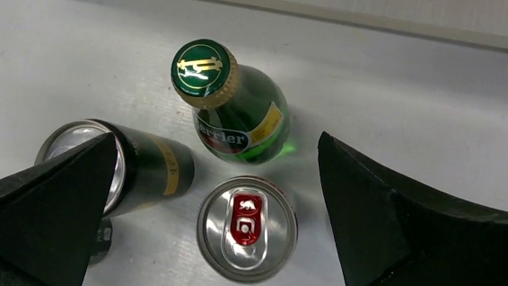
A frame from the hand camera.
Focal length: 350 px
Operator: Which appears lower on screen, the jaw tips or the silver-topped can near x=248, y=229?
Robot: The silver-topped can near x=248, y=229.
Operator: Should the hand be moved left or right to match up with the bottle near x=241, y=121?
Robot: Right.
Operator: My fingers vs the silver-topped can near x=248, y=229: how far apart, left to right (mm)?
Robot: 15 mm right.
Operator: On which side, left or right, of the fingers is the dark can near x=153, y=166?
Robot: Left.
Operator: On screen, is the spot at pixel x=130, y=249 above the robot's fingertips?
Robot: No.
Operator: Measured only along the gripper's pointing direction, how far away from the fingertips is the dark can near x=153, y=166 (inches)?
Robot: ~1.1 in.
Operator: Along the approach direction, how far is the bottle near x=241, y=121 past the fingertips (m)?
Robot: ~0.028 m.
